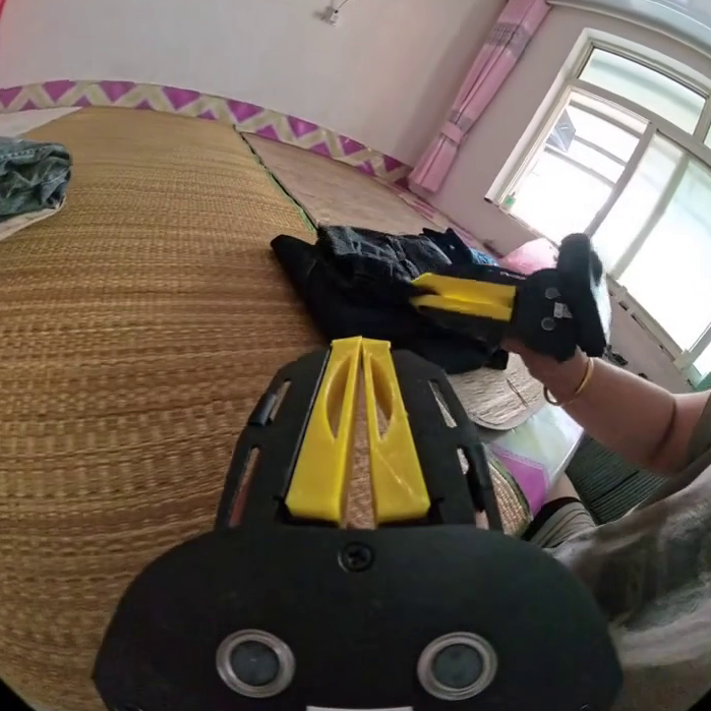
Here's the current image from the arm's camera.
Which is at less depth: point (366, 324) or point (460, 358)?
point (366, 324)
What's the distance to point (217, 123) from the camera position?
1262 mm
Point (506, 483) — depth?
311 mm
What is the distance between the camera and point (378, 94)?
1595 mm
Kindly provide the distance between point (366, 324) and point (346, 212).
668 mm
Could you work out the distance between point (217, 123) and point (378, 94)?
1218 mm
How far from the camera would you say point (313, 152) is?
1773 mm
